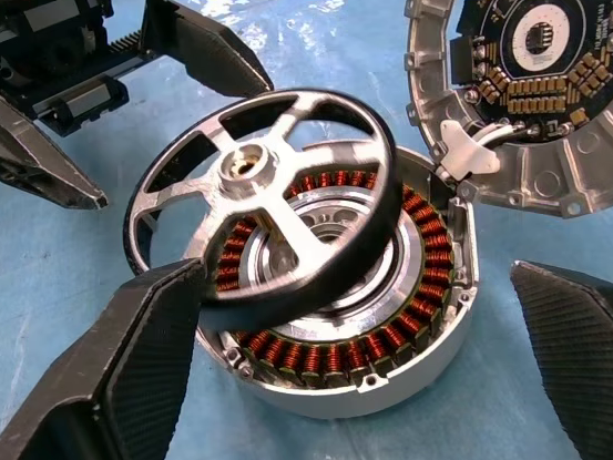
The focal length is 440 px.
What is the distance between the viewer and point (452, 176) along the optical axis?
135 mm

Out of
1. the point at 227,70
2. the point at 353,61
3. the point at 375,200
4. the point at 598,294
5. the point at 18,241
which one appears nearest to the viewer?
the point at 598,294

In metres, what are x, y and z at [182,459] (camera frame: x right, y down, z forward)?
(-0.040, 0.075, 0.140)

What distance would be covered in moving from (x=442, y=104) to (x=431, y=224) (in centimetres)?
3.8

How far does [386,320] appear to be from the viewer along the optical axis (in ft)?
0.393

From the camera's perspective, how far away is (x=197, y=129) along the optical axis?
140 mm

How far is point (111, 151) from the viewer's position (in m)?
0.243

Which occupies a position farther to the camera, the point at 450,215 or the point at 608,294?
the point at 450,215

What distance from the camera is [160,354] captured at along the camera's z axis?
7.4 cm

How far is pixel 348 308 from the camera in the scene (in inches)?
4.90

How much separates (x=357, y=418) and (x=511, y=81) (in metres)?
0.110

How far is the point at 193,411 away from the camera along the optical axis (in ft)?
0.487

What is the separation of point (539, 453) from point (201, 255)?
110 millimetres

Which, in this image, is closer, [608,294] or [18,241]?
[608,294]

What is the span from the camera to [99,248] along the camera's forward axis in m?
0.200

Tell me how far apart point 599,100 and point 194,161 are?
0.375 ft

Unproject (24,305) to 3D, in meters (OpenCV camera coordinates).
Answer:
(-0.123, 0.033, 0.188)

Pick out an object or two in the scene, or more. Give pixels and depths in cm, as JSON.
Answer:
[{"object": "black spoked rotor", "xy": [263, 204], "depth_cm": 11.6}, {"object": "ribbed grey lid", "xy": [534, 89], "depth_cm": 11.2}, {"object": "silver copper-wound motor housing", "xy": [400, 330], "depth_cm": 11.9}]
